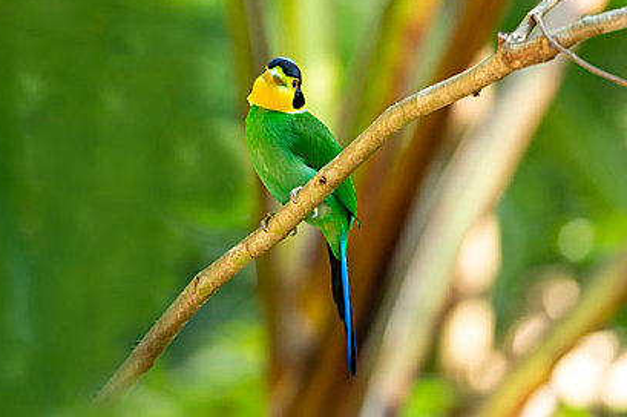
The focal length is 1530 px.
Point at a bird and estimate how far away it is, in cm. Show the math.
Position in the image: (296, 164)
Edges: (265, 66), (354, 373)
Size in pixels = √((354 - 265)² + (373 - 66)²) = 320 px
Actual size ≈ 23.5 cm
Distance = focal length · actual size / size in pixels = 1530 · 23.5 / 320 = 112.4 cm
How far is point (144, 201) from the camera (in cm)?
133.6
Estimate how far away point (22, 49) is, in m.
1.464
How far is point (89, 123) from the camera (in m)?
1.384
